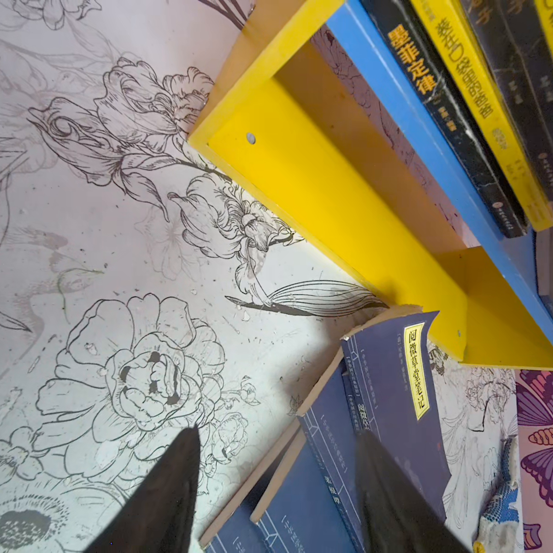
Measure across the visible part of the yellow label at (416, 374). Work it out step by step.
Real size: about 9.1 cm
Endpoints: (413, 325), (419, 418)
Apparent size = sqrt((419 - 413)^2 + (418 - 325)^2) = 93 px
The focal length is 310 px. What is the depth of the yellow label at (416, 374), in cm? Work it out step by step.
Depth = focal length * real size / apparent size = 310 * 9.1 / 93 = 30.3 cm
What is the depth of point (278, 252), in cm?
28.3
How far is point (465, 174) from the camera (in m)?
0.208
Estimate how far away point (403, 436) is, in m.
0.292
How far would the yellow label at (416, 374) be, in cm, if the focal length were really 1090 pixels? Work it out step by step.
Depth = focal length * real size / apparent size = 1090 * 9.1 / 93 = 106.7 cm
